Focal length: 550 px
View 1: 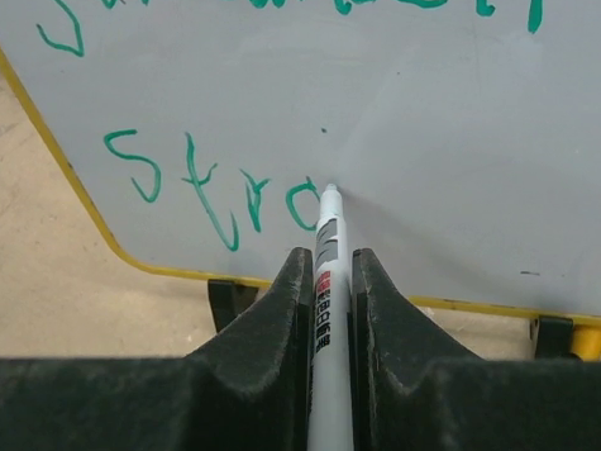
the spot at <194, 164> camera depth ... 22.4 cm
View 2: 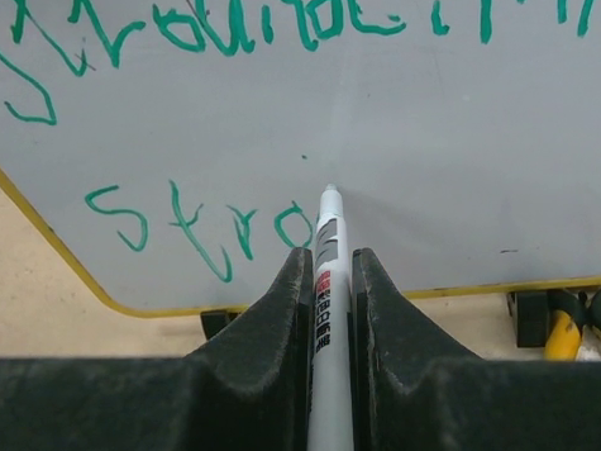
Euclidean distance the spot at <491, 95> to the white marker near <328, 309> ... 8.8 cm
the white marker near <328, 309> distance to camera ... 12.5 cm
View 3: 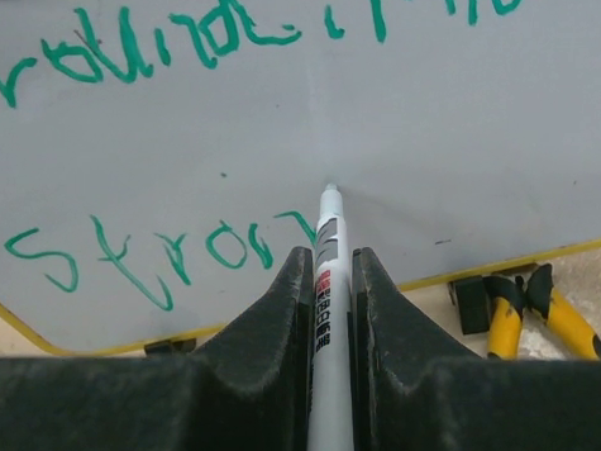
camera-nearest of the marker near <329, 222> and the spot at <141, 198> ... The marker near <329, 222>
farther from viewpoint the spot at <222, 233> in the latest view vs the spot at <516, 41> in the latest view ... The spot at <222, 233> in the latest view
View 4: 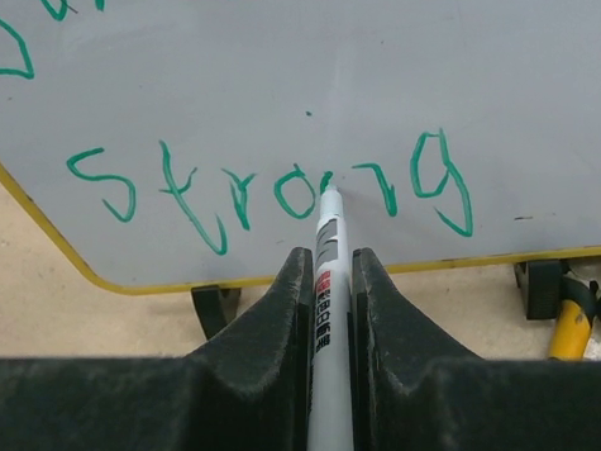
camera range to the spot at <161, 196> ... 22.9 cm
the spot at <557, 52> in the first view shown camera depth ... 14.5 cm
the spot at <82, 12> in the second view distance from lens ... 17.1 cm
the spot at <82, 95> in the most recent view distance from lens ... 19.7 cm
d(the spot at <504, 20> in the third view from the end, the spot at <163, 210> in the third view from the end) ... 14.9 cm
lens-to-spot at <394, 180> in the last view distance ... 21.0 cm
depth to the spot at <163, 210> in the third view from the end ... 23.0 cm
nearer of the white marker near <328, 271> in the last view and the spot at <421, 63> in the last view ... The white marker near <328, 271> in the last view
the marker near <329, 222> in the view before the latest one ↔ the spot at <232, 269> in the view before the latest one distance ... 8.9 cm
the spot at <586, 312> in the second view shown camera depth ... 24.3 cm
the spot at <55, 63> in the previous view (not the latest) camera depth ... 17.3 cm
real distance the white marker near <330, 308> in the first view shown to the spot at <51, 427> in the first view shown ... 9.5 cm
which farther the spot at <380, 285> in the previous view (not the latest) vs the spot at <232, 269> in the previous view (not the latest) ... The spot at <232, 269> in the previous view (not the latest)
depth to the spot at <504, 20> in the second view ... 14.7 cm
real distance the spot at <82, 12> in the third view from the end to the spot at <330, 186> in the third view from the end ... 9.9 cm
